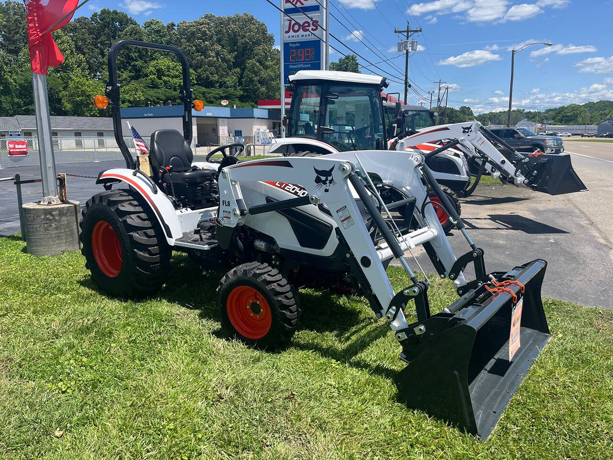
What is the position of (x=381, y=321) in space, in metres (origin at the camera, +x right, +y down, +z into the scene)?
(0.72, 0.87, 4.29)

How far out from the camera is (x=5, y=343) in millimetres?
3803

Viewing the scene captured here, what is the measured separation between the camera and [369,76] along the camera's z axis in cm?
812

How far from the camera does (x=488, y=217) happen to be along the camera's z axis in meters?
9.60

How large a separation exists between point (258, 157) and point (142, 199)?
753 inches

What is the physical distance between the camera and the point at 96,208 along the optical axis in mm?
4730

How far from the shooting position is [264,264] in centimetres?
373

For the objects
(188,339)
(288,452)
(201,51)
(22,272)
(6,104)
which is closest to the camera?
(288,452)

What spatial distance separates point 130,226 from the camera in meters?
4.42

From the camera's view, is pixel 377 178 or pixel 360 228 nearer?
pixel 360 228

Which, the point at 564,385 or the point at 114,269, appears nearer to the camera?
the point at 564,385

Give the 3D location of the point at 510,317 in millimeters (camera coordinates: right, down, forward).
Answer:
(1501, 642, 3307)

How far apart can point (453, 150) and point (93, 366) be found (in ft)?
29.7

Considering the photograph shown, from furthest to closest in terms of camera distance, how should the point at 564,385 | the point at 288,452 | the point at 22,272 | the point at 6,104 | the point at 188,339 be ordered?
1. the point at 6,104
2. the point at 22,272
3. the point at 188,339
4. the point at 564,385
5. the point at 288,452

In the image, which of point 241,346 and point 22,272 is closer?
point 241,346

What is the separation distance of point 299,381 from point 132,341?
1.59 metres

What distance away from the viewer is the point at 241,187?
13.6 feet

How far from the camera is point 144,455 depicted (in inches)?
102

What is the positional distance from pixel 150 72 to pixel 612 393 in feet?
204

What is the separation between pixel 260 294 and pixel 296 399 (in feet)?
3.06

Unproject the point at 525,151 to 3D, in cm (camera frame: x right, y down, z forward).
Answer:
(887, -320, 1827)

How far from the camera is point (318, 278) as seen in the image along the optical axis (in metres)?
4.13

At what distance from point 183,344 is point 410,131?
8695mm
